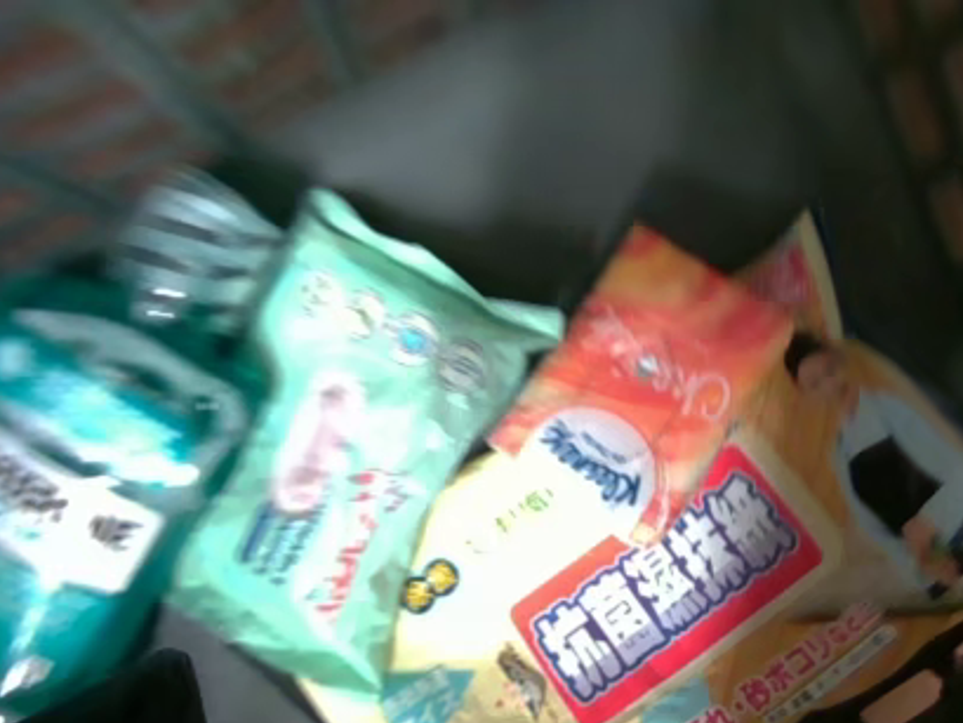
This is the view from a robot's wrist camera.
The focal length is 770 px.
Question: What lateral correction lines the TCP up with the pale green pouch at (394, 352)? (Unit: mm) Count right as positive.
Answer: -44

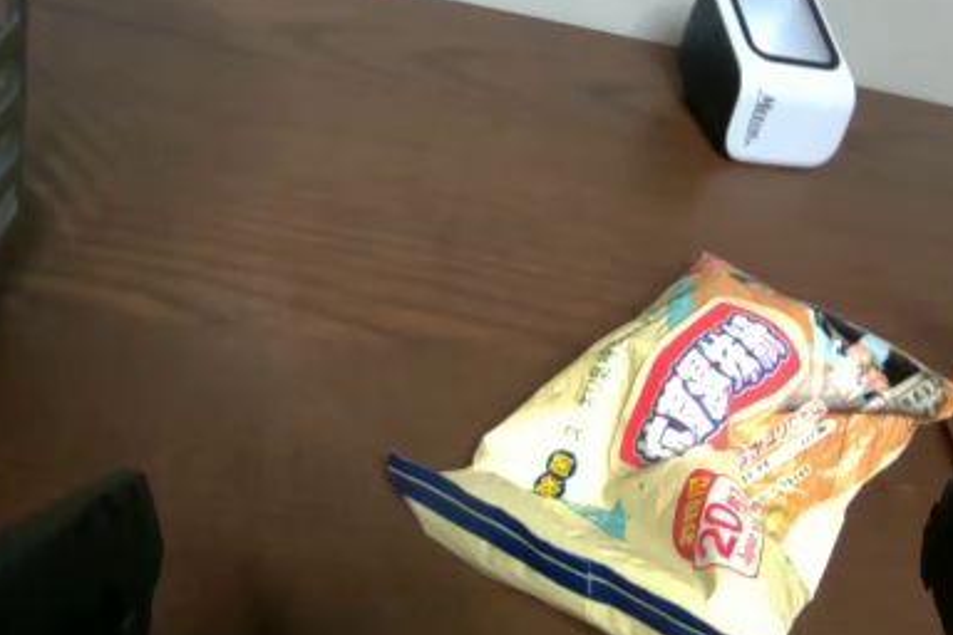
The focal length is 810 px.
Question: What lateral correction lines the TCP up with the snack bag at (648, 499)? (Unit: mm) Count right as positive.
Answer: 36

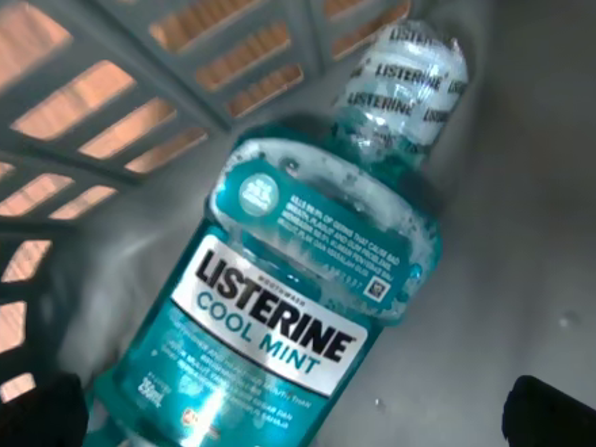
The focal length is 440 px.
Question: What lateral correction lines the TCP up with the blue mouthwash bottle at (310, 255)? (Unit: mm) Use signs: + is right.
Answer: 6

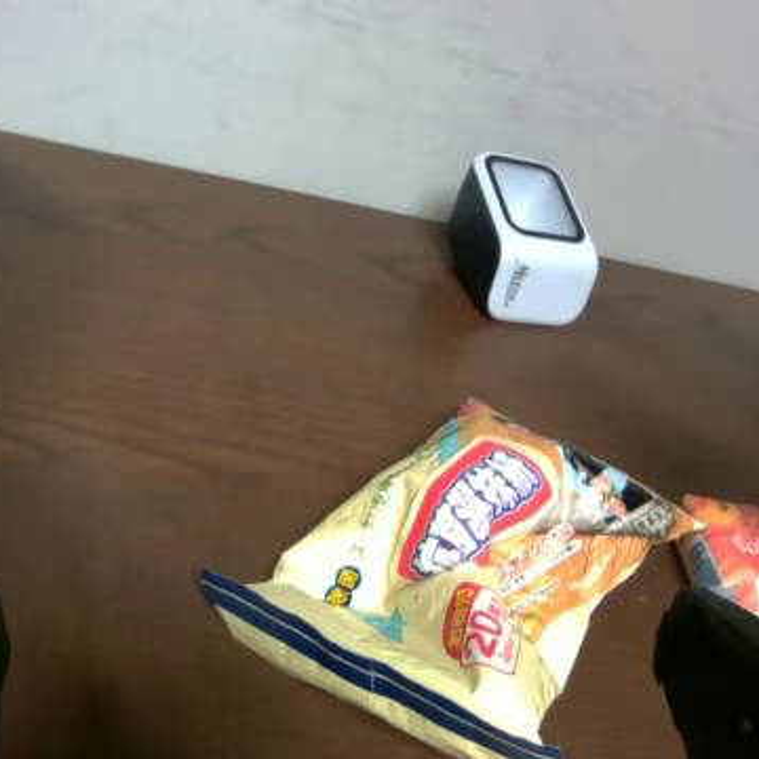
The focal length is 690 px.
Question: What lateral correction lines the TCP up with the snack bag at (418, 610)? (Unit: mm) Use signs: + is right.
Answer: 34

